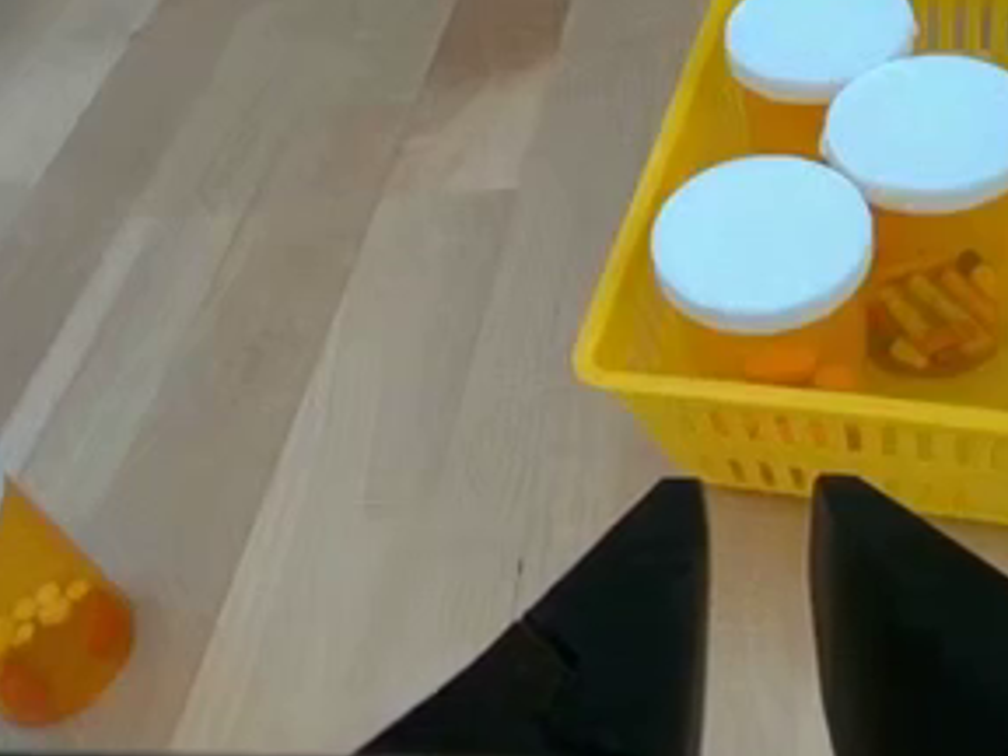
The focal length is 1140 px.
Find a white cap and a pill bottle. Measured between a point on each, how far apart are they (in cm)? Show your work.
White cap: pixel (764, 225), depth ≈ 23.0 cm
Pill bottle: pixel (936, 120), depth ≈ 24.2 cm
Gap across the image ≈ 4.5 cm
Depth gap = 24.2 - 23.0 = 1.2 cm
Distance = √(gap across the image² + depth gap²) = √(4.5² + 1.2²) = 4.7 cm
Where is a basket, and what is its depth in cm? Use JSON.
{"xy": [992, 442], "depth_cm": 21.0}
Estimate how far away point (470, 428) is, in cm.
29.3
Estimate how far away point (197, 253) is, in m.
0.36
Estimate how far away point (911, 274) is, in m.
0.25
